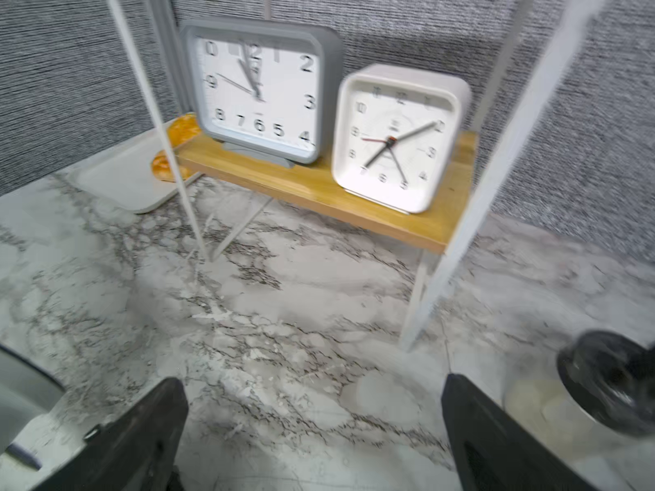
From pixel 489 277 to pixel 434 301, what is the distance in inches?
8.11

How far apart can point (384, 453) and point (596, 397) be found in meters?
0.166

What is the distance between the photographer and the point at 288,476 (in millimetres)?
245

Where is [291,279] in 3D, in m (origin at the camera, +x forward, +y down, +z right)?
(0.385, 0.043, -0.051)

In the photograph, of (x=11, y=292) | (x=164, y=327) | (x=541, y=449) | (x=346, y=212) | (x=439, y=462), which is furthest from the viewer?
(x=11, y=292)

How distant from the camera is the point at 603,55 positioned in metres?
0.367

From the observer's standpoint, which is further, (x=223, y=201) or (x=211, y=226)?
(x=223, y=201)

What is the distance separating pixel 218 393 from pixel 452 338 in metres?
0.270

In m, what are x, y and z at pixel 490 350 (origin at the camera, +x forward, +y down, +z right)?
(0.330, 0.112, 0.187)

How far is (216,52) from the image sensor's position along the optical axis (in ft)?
0.776

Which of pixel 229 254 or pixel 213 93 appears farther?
pixel 229 254

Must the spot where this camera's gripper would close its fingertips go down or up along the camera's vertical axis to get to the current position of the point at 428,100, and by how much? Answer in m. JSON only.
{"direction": "up", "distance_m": 0.138}

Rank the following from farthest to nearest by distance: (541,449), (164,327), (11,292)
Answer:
(11,292)
(164,327)
(541,449)

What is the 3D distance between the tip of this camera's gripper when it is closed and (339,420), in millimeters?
211

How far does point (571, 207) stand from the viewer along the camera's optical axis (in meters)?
0.475

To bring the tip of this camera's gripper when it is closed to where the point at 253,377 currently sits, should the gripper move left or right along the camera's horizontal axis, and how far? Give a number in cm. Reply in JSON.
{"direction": "left", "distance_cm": 7.6}

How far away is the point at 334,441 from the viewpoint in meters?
0.263

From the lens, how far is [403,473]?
0.824ft

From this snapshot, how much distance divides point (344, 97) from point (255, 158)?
0.118 m

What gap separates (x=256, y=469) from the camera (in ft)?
0.807

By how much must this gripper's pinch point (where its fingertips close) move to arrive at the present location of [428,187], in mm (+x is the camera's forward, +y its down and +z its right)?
(112, -89, 80)

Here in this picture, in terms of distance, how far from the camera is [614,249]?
0.445m

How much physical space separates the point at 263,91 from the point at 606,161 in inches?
19.78

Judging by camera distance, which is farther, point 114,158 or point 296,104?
point 114,158

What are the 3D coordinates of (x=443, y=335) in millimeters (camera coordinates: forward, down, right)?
(339, 100, 138)

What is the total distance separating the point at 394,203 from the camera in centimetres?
22.5

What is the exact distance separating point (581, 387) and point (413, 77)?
23.6 cm
